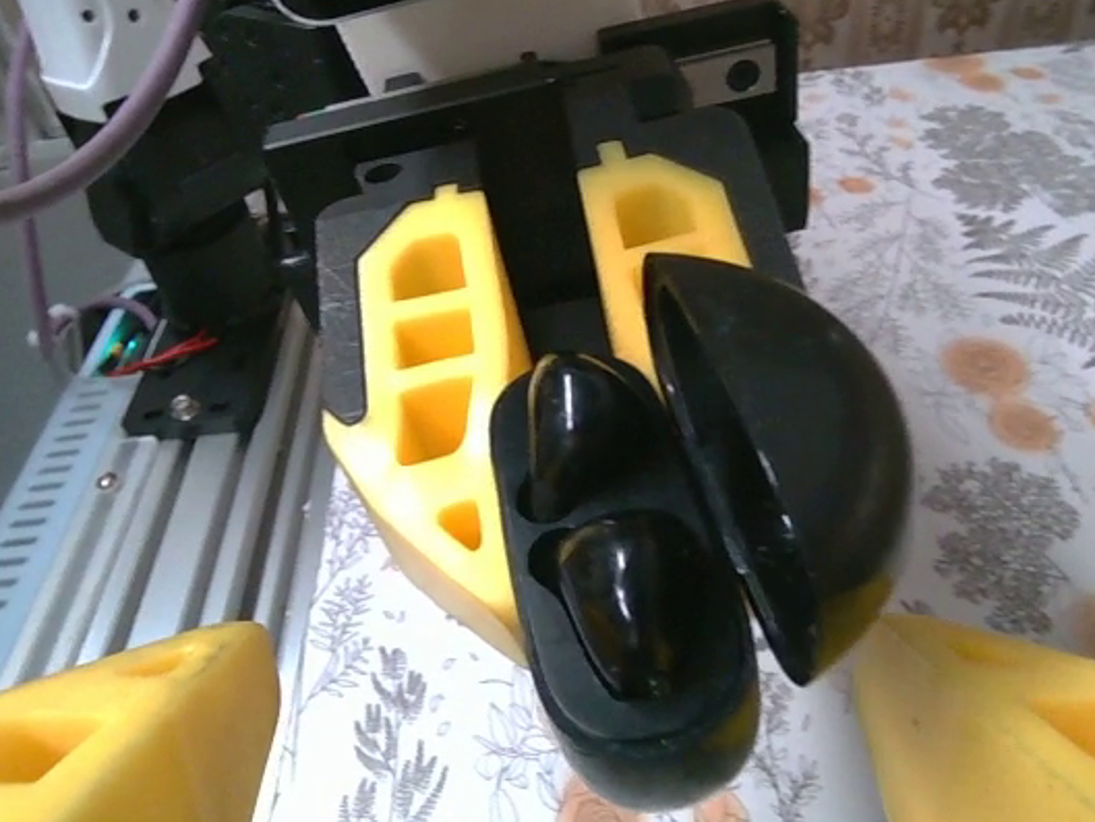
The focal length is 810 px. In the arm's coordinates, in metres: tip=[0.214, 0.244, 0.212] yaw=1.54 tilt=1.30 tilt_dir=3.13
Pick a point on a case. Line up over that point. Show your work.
Case: at (655, 725)
Where the gripper would land: (566, 657)
Gap right in the picture ≈ 0.009 m
Gap up in the picture ≈ -0.018 m
Picture right, in the arm's axes = (cos(yaw), sin(yaw)) = (cos(1.54), sin(1.54)) = (0.031, 1.000)
Picture up, in the arm's axes = (-sin(yaw), cos(yaw)) = (-1.000, 0.031)
Move = gap right × picture right + gap up × picture up = 0.009 × (0.031, 1.000) + (-0.018) × (-1.000, 0.031) = (0.018, 0.008) m
Goal = tip + move = (0.214, 0.244) + (0.018, 0.008) = (0.232, 0.252) m
Distance to move = √(0.018² + 0.008²) = 0.01970 m
Lined up before moving (within 0.02 m)? 0.01970 < 0.02, so yes
